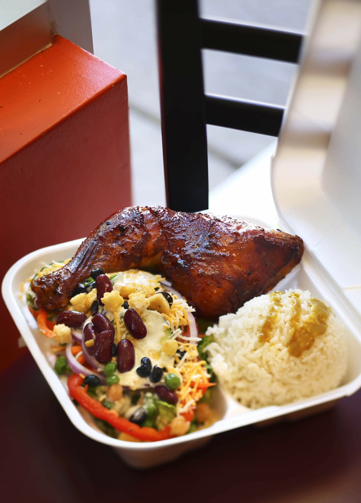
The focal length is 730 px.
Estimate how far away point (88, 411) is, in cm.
42.1
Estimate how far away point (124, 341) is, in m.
0.426
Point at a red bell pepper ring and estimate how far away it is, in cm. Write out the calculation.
Position in the image: (112, 414)
Edge pixels: (68, 386), (165, 439)
Size in pixels = √((165 − 68)² + (439 − 386)²) = 111 px
Real size ≈ 6.3 cm
Distance = focal length × real size / size in pixels = 730 × 6.3 / 111 = 41.4 cm
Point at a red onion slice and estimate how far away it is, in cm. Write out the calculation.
Position in the image: (189, 314)
Edge pixels: (162, 281), (197, 343)
Size in pixels = √((197 − 162)² + (343 − 281)²) = 71 px
Real size ≈ 4.4 cm
Distance = focal length × real size / size in pixels = 730 × 4.4 / 71 = 45.2 cm
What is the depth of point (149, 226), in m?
0.492
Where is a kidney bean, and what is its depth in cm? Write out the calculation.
Position in the image: (125, 355)
Edge pixels: (124, 372), (125, 339)
Size in pixels = √((125 − 124)² + (372 − 339)²) = 33 px
Real size ≈ 1.9 cm
Distance = focal length × real size / size in pixels = 730 × 1.9 / 33 = 42.0 cm
